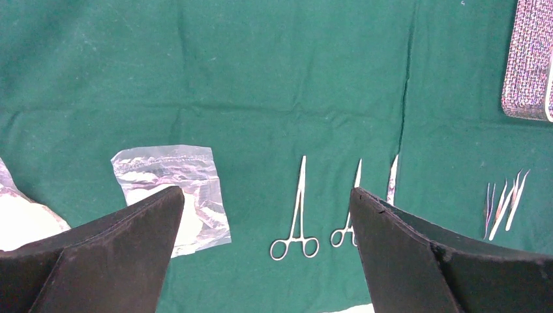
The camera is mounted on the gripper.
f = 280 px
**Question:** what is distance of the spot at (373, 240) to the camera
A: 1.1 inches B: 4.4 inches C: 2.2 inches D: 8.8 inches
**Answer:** B

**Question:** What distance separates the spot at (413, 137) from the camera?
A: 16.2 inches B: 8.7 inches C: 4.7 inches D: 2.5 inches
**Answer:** A

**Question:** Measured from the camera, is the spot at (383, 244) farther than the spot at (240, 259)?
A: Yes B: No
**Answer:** B

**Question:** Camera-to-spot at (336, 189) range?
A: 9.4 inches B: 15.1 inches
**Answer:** B

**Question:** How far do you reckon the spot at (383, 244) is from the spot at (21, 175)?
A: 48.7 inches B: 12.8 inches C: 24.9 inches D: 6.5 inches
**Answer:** B

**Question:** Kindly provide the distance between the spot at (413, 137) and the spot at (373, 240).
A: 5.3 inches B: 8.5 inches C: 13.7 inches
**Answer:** C

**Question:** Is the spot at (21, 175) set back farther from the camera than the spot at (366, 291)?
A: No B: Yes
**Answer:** A

